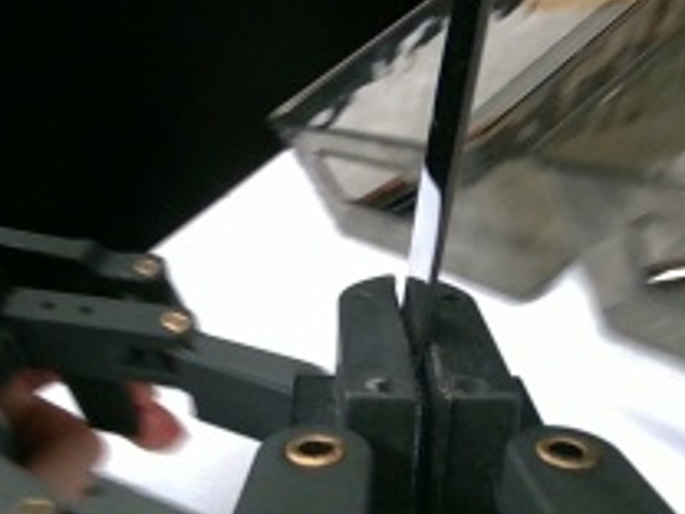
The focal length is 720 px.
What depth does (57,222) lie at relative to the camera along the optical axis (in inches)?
40.37

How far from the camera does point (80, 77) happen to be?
0.99 meters

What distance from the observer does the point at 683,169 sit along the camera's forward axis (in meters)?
0.30

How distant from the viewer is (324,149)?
1.109 feet

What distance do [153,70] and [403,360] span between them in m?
1.04

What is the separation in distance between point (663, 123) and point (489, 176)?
3.53 inches

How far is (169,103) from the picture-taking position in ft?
3.50

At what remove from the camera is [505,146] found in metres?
0.26

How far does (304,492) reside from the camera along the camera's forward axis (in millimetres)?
62

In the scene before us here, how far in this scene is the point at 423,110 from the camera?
425 mm

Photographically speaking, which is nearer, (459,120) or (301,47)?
(459,120)

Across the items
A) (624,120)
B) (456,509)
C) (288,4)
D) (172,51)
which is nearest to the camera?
(456,509)

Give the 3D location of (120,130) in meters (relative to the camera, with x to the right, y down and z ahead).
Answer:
(-0.324, -0.184, 1.040)

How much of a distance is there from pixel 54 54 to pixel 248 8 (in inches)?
11.70

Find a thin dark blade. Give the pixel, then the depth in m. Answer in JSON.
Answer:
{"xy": [459, 67], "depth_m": 0.082}

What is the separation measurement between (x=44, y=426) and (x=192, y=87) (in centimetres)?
94.0

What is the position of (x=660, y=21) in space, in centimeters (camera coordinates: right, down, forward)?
(12.4, -9.2, 28.4)

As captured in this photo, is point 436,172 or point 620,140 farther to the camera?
point 620,140
